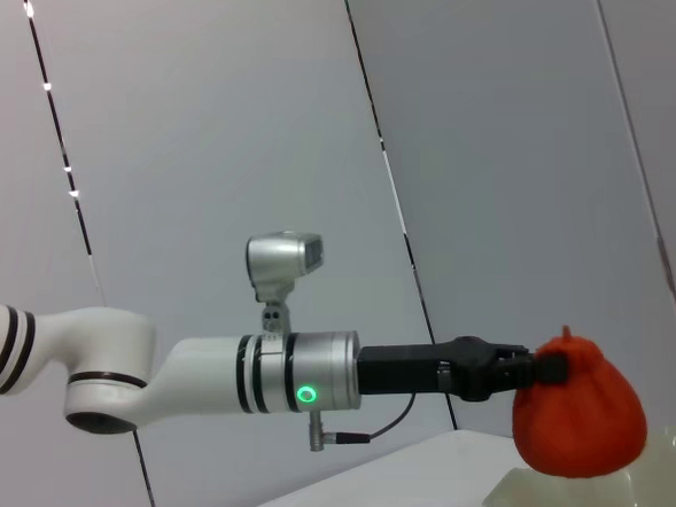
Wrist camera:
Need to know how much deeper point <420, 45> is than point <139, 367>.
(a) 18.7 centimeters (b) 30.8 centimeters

(b)

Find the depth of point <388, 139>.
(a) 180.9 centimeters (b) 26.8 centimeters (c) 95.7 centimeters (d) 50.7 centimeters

(c)

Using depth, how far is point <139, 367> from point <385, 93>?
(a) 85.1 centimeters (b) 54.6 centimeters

(b)

